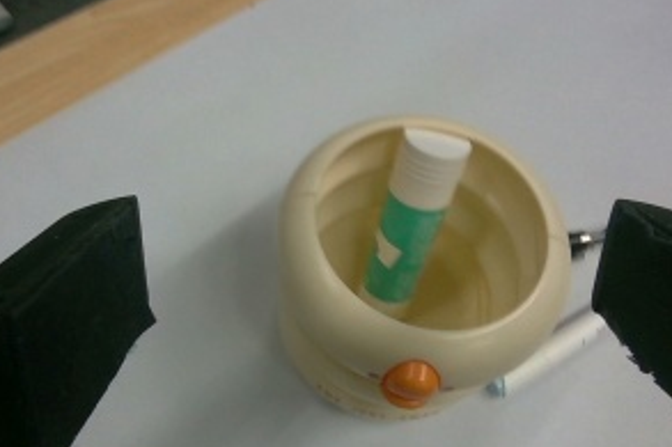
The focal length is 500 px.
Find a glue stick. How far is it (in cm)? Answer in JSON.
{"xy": [432, 152], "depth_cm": 17.9}
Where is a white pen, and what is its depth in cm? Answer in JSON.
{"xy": [581, 328], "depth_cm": 24.0}
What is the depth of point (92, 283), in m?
0.074
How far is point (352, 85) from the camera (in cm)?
32.5
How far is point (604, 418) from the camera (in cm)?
23.0
